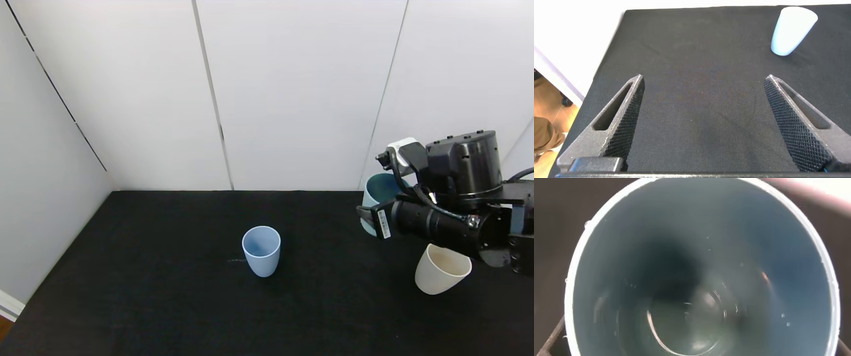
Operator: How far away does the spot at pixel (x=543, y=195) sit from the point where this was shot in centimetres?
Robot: It's roughly 32.7 centimeters from the lens.
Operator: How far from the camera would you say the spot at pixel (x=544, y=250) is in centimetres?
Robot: It's 30.7 centimeters away.
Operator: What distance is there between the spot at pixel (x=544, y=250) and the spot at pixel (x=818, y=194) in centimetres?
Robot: I'd say 40.2 centimeters.
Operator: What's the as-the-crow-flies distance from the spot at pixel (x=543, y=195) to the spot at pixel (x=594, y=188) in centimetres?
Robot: Somewhere around 6.5 centimeters.
